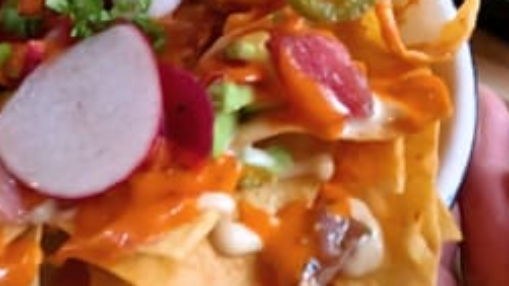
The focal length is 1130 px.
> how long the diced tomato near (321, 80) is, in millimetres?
29 millimetres.
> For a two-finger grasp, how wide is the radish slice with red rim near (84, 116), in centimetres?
3.6 centimetres.
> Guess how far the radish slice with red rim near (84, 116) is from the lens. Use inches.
11.3 inches.
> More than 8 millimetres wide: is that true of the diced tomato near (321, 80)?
Yes.
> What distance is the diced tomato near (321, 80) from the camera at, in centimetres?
30.0 centimetres.
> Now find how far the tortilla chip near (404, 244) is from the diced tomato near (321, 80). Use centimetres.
4.7 centimetres.
